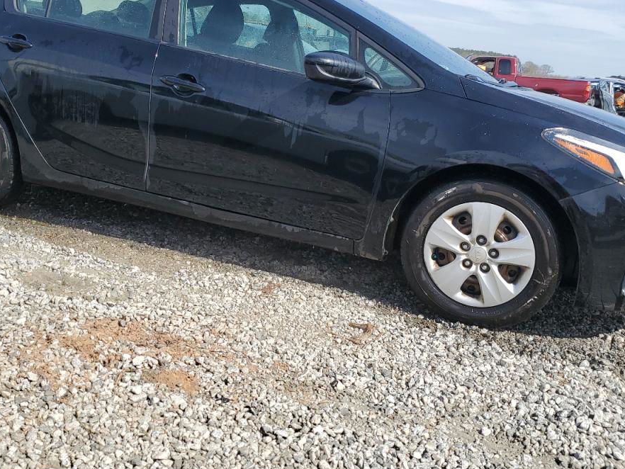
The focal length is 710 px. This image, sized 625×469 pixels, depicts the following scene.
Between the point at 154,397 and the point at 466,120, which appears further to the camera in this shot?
the point at 466,120

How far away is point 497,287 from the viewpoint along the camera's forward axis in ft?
11.5

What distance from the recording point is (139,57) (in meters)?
4.00

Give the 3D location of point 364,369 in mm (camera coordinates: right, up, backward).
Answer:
(216, -561, -3014)

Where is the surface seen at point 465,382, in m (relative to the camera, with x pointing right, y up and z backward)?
(0.63, -0.61, -3.01)

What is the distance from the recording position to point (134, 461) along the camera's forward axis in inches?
87.1

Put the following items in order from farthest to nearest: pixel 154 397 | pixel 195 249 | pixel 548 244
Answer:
pixel 195 249, pixel 548 244, pixel 154 397

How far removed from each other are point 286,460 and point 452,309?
1521 millimetres

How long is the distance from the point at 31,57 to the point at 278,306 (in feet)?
7.12

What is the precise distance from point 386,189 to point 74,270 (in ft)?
5.55

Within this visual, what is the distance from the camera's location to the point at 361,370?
9.86 feet

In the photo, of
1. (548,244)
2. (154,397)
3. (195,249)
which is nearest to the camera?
(154,397)

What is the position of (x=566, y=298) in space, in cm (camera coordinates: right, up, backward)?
(145, -36, -417)

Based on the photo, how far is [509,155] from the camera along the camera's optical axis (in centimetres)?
344

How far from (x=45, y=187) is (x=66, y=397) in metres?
2.92

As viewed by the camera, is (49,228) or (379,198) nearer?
(379,198)

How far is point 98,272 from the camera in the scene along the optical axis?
3.76 meters

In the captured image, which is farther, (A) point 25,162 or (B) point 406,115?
(A) point 25,162

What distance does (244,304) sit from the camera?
3555 millimetres

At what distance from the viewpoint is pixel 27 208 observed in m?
4.71

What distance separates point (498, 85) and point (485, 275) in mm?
1139

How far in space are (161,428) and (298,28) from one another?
2.35m

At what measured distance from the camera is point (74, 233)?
14.3 ft
